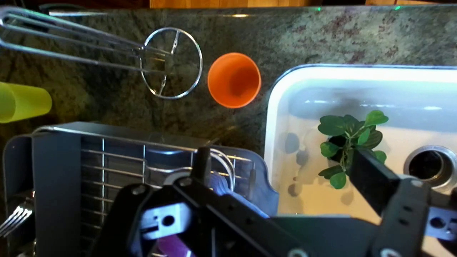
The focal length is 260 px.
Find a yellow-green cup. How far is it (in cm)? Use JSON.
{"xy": [26, 101], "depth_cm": 51.6}
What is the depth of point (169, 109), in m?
0.49
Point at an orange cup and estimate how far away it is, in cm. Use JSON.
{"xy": [234, 80], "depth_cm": 42.6}
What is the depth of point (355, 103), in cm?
59.4
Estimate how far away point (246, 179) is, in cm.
42.9
